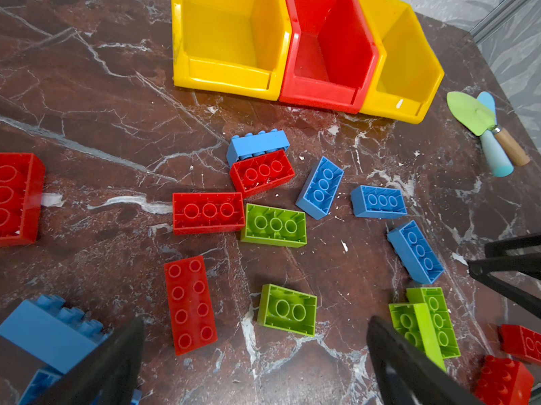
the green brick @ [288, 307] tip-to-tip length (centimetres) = 5.3
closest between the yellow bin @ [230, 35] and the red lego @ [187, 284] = red lego
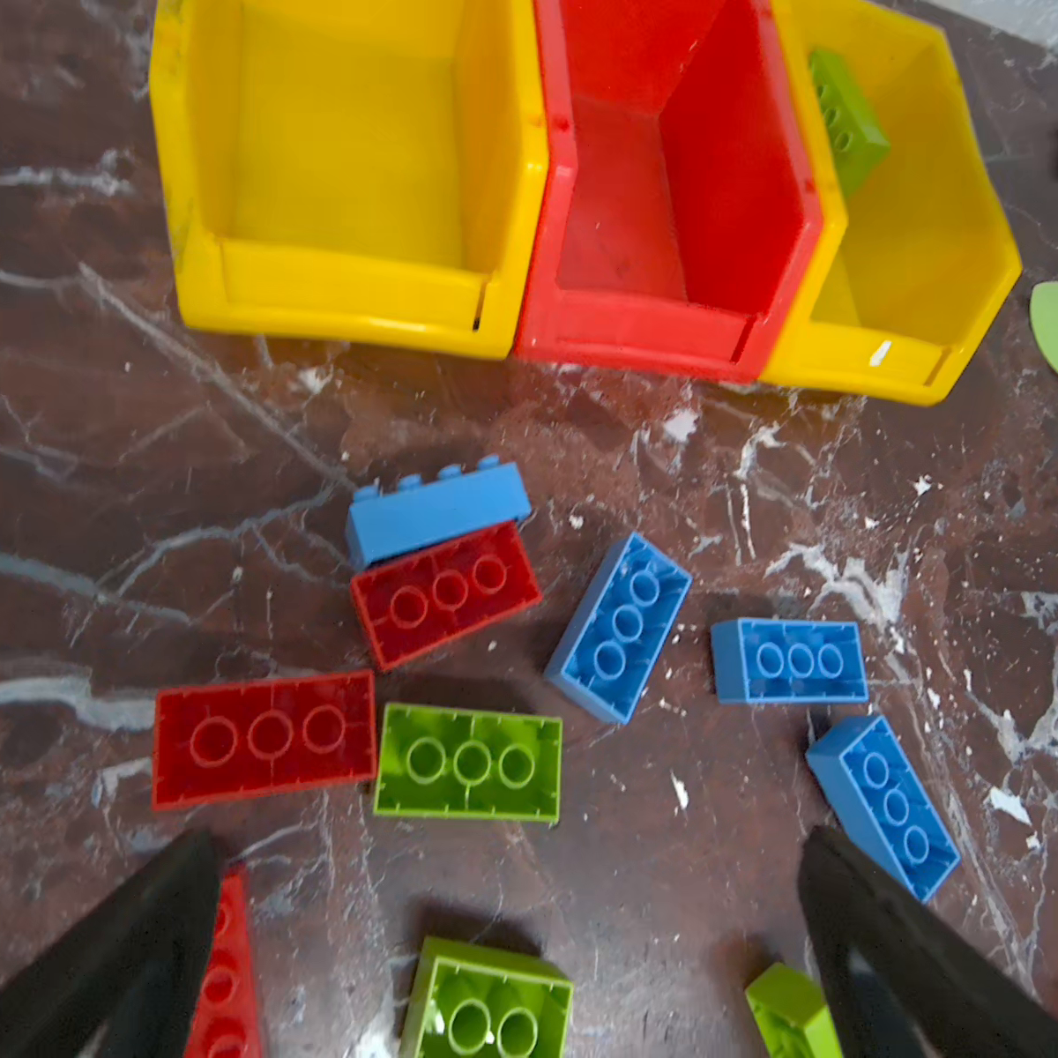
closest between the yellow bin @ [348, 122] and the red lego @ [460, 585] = red lego
